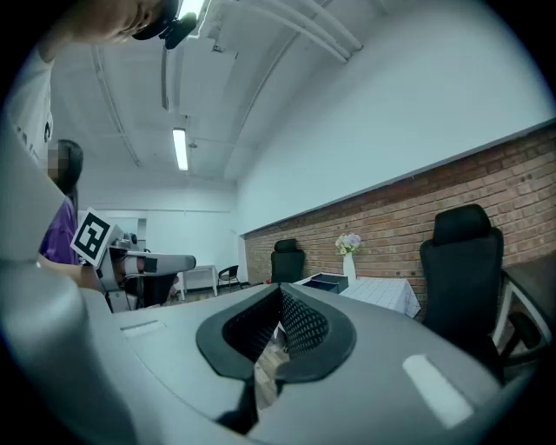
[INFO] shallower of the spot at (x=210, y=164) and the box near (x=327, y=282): box near (x=327, y=282)
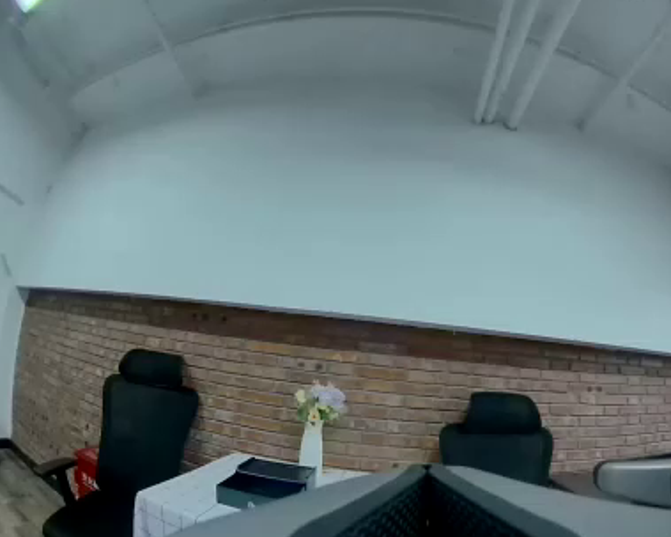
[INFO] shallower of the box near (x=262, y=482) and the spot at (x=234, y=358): box near (x=262, y=482)
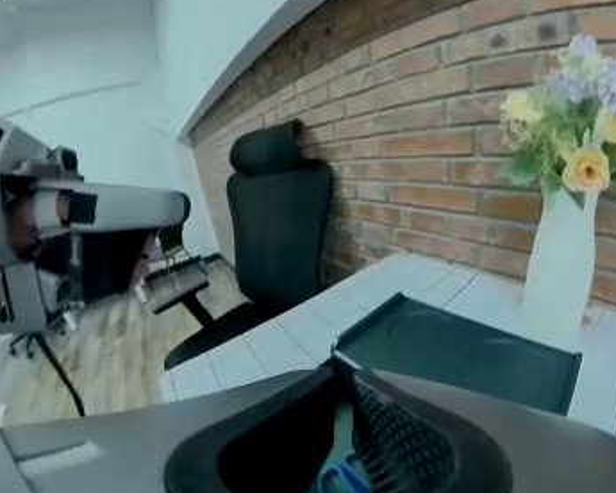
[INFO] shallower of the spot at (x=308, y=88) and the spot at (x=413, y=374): spot at (x=413, y=374)
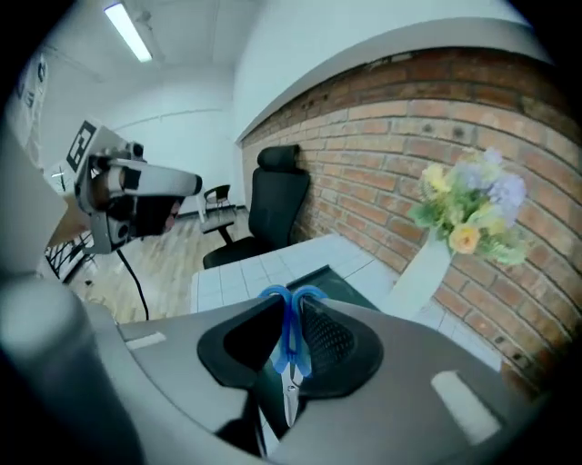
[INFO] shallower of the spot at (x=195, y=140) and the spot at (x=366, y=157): spot at (x=366, y=157)
